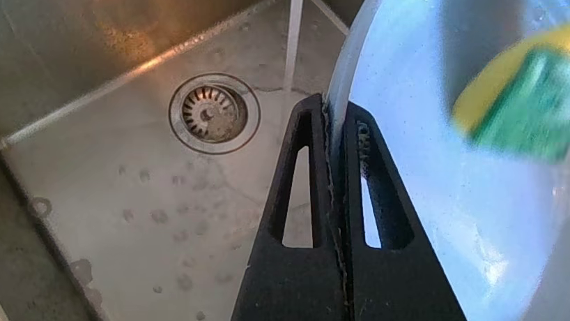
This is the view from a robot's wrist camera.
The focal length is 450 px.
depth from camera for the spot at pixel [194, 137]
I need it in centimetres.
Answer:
I'd estimate 59.1 centimetres.
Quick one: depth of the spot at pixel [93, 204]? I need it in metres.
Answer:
Its depth is about 0.544 metres.
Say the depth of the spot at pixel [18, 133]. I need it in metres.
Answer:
Roughly 0.558 metres from the viewpoint.
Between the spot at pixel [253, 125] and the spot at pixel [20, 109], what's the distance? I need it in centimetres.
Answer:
Best guess: 28.2 centimetres.
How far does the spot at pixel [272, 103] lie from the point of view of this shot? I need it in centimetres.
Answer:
Depth: 61.8 centimetres.
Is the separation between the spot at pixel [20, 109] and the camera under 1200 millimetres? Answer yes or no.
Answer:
yes
